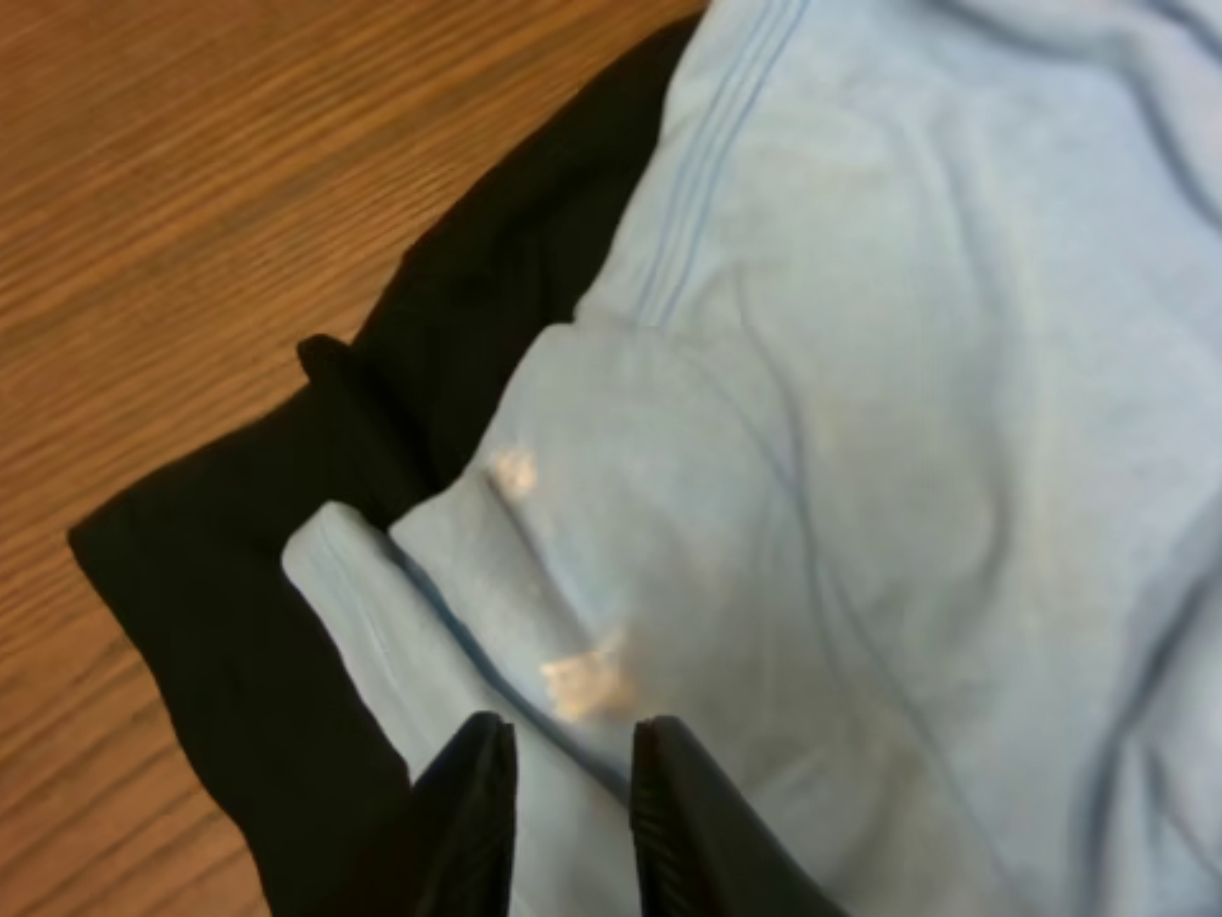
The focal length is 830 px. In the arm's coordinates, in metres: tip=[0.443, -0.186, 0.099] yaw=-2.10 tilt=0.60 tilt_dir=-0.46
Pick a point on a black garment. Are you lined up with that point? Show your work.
Black garment: pixel (370, 436)
Where the gripper would land, going straight down: (590, 683)
Error right in the image ≈ -0.050 m
Error up in the image ≈ 0.054 m
Image right, in the arm's axes = (cos(yaw), sin(yaw)) = (cos(-2.10), sin(-2.10)) = (-0.505, -0.863)
Image up, in the arm's axes = (-sin(yaw), cos(yaw)) = (0.863, -0.505)
Move = error right × image right + error up × image up = -0.050 × (-0.505, -0.863) + 0.054 × (0.863, -0.505) = (0.072, 0.016) m
New position = tip + move = (0.443, -0.186) + (0.072, 0.016) = (0.515, -0.170) m
Distance to move = √(0.072² + 0.016²) = 0.074 m
Lined up (within 0.02 m)? 0.074 ≥ 0.02, so no
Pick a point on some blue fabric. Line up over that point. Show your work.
Blue fabric: pixel (920, 505)
Where the gripper would land, going straight down: (590, 683)
Error right in the image ≈ 0.075 m
Error up in the image ≈ 0.038 m
Image right, in the arm's axes = (cos(yaw), sin(yaw)) = (cos(-2.10), sin(-2.10)) = (-0.505, -0.863)
Image up, in the arm's axes = (-sin(yaw), cos(yaw)) = (0.863, -0.505)
Move = error right × image right + error up × image up = 0.075 × (-0.505, -0.863) + 0.038 × (0.863, -0.505) = (-0.005, -0.084) m
New position = tip + move = (0.443, -0.186) + (-0.005, -0.084) = (0.438, -0.270) m
Distance to move = √((-0.005)² + (-0.084)²) = 0.084 m
Already lined up (within 0.02 m)? 0.084 ≥ 0.02, so no
